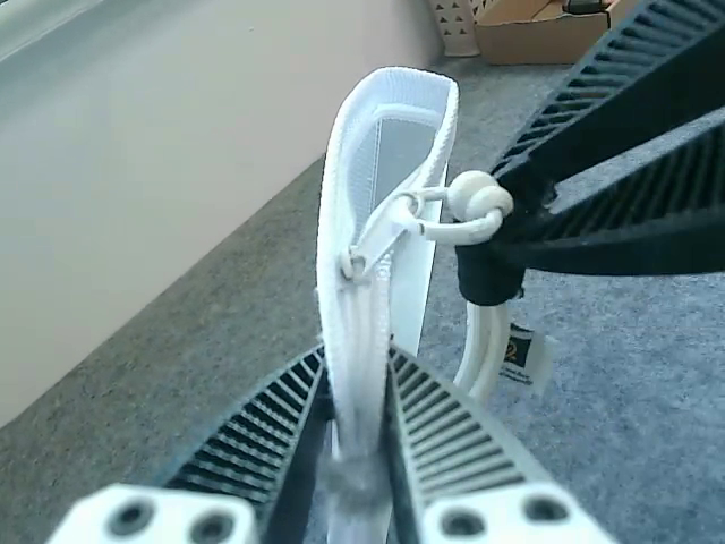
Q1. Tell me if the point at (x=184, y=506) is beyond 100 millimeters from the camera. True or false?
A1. False.

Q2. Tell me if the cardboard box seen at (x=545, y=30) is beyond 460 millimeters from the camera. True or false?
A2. True.

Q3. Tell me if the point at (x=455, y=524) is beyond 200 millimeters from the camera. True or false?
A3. False.

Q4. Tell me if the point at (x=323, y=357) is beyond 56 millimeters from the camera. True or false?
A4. True.

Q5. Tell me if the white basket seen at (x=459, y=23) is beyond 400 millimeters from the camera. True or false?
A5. True.

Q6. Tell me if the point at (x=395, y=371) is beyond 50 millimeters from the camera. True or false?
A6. True.

